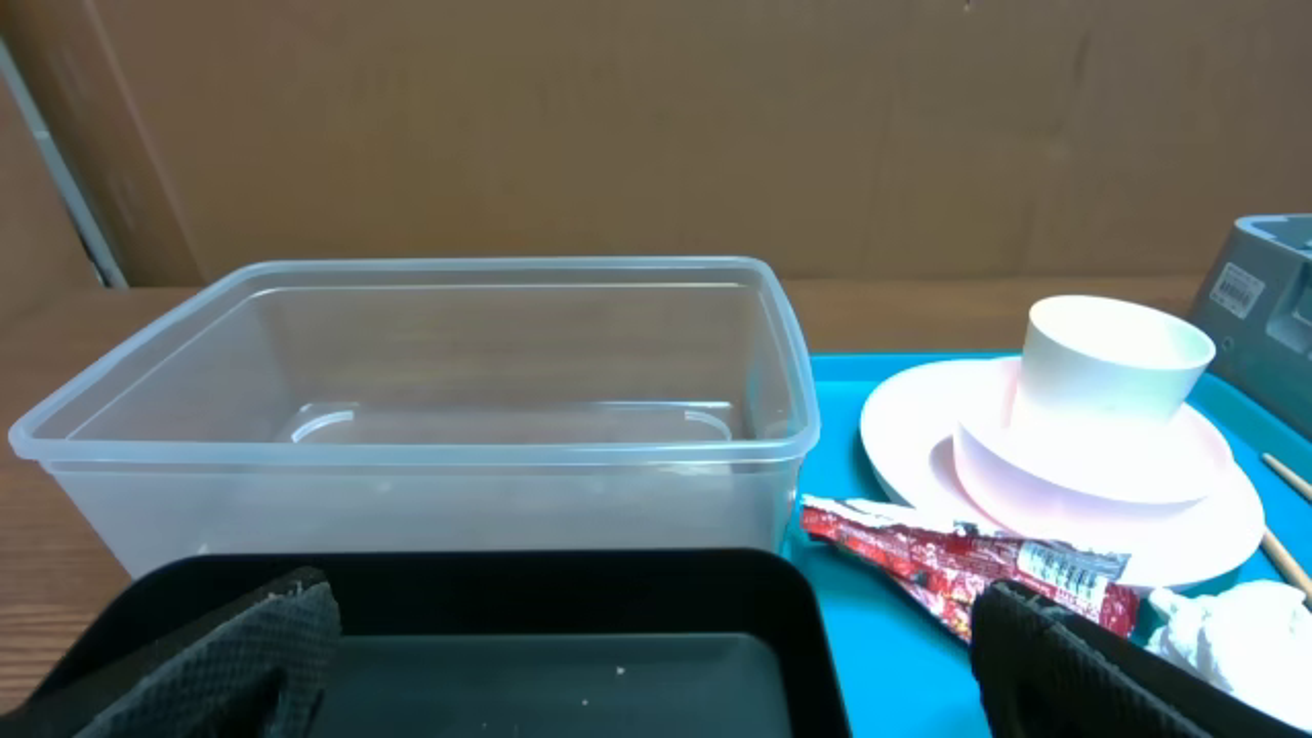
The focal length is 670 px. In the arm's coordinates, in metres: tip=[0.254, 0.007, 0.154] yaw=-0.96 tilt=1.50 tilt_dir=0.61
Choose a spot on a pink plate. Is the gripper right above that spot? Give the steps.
Pink plate: at (1185, 546)
Going straight down, the gripper lands: below the image
Gap right in the image ≈ 0.228 m
Gap up in the image ≈ 0.144 m
Image right, in the arm's axes = (cos(yaw), sin(yaw)) = (cos(-0.96), sin(-0.96)) = (0.574, -0.819)
Image up, in the arm's axes = (-sin(yaw), cos(yaw)) = (0.819, 0.574)
Move = gap right · image right + gap up · image up = 0.228 · (0.574, -0.819) + 0.144 · (0.819, 0.574) = (0.249, -0.104) m
Target = tip + move = (0.254, 0.007) + (0.249, -0.104) = (0.503, -0.097) m
Length of the move = √(0.249² + (-0.104)²) = 0.270 m
Lined up (within 0.02 m)? 0.270 ≥ 0.02, so no
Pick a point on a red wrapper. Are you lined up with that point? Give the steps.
Red wrapper: at (939, 556)
Going straight down, the gripper lands: below the image
Gap right in the image ≈ 0.119 m
Gap up in the image ≈ 0.139 m
Image right, in the arm's axes = (cos(yaw), sin(yaw)) = (cos(-0.96), sin(-0.96)) = (0.574, -0.819)
Image up, in the arm's axes = (-sin(yaw), cos(yaw)) = (0.819, 0.574)
Move = gap right · image right + gap up · image up = 0.119 · (0.574, -0.819) + 0.139 · (0.819, 0.574) = (0.182, -0.018) m
Target = tip + move = (0.254, 0.007) + (0.182, -0.018) = (0.436, -0.011) m
Length of the move = √(0.182² + (-0.018)²) = 0.183 m
Lined up (within 0.02 m)? 0.183 ≥ 0.02, so no
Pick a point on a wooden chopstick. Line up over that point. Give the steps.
Wooden chopstick: at (1274, 462)
Going straight down, the gripper lands: below the image
Gap right in the image ≈ 0.338 m
Gap up in the image ≈ 0.225 m
Image right, in the arm's axes = (cos(yaw), sin(yaw)) = (cos(-0.96), sin(-0.96)) = (0.574, -0.819)
Image up, in the arm's axes = (-sin(yaw), cos(yaw)) = (0.819, 0.574)
Move = gap right · image right + gap up · image up = 0.338 · (0.574, -0.819) + 0.225 · (0.819, 0.574) = (0.378, -0.148) m
Target = tip + move = (0.254, 0.007) + (0.378, -0.148) = (0.632, -0.141) m
Length of the move = √(0.378² + (-0.148)²) = 0.406 m
Already lined up (within 0.02 m)? 0.406 ≥ 0.02, so no
